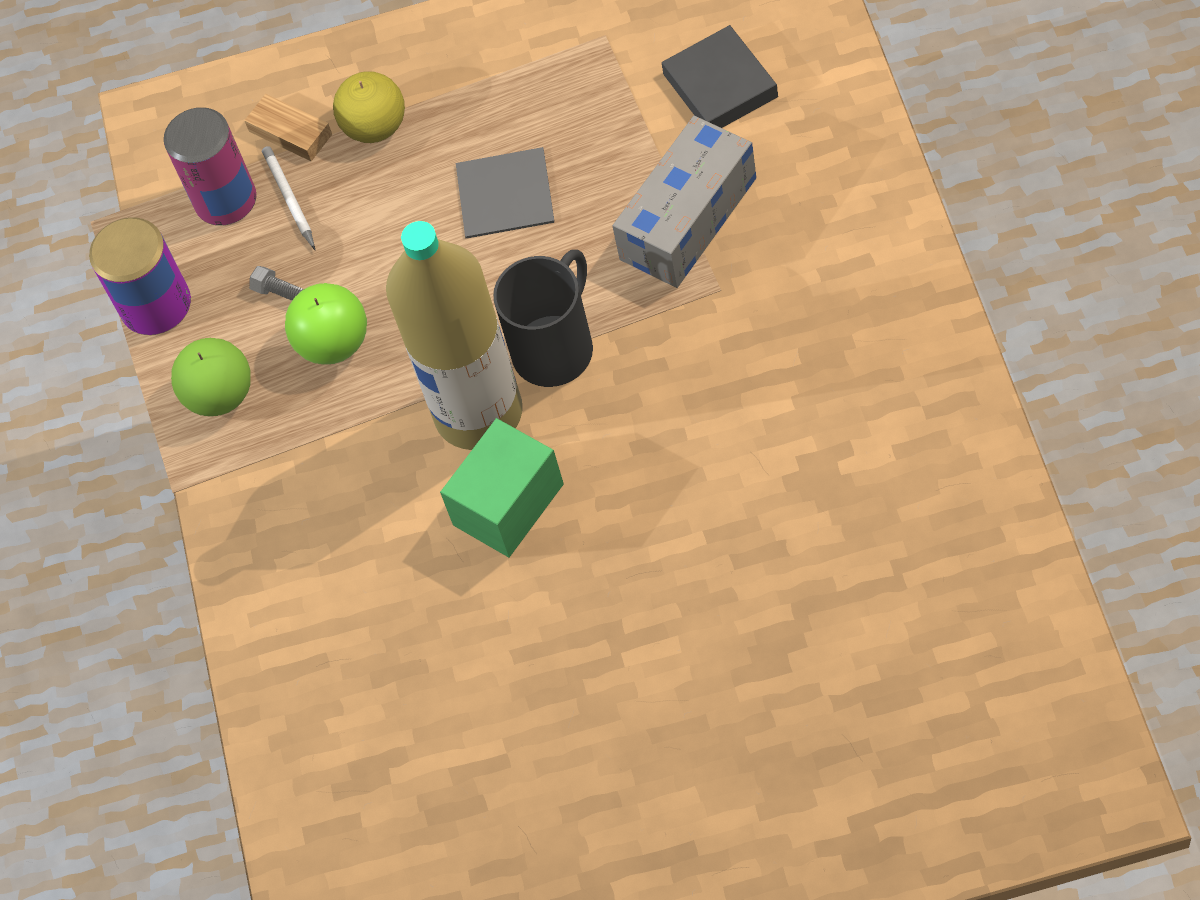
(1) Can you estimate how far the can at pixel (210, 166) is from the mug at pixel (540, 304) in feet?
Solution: It comes to 1.2 ft.
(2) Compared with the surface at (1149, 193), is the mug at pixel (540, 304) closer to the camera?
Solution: Yes
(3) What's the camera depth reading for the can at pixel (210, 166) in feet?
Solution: Depth: 8.1 ft.
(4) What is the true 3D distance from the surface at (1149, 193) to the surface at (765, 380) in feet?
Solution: 4.0 ft
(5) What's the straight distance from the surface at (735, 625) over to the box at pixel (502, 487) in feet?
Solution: The distance is about 0.8 ft.
